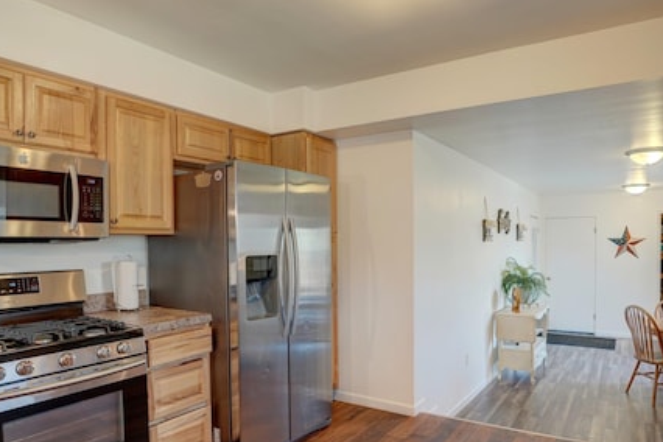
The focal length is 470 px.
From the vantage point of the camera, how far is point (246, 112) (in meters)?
3.52

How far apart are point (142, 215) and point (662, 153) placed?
4467mm

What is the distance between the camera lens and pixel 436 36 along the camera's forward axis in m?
2.70

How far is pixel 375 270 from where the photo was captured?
3.72 meters

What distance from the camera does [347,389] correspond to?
3.80 m

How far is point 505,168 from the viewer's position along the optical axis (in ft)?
18.4

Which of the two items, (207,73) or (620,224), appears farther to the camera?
(620,224)

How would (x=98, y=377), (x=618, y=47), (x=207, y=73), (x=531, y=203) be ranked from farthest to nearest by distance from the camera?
(x=531, y=203), (x=207, y=73), (x=618, y=47), (x=98, y=377)

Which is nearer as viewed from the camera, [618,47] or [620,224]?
[618,47]

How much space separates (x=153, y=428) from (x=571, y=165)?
5.02 m

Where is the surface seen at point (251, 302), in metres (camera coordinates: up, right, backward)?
(-0.49, -0.48, -2.77)

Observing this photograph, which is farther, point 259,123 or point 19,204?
point 259,123

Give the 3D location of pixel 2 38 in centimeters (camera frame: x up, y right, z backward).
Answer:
(83, -151, -223)

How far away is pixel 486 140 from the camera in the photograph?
13.3 feet

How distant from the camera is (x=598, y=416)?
13.7 ft

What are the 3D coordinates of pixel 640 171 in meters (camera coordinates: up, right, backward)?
(0.58, 3.76, -5.78)

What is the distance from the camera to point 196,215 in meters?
2.81

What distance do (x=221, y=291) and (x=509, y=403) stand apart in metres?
3.40

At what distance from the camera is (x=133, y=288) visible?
2.82 m

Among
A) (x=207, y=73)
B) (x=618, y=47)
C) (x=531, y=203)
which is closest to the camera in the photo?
(x=618, y=47)

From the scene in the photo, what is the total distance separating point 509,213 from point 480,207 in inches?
54.9

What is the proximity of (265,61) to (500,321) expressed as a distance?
4.06m

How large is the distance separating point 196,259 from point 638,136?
11.9 ft
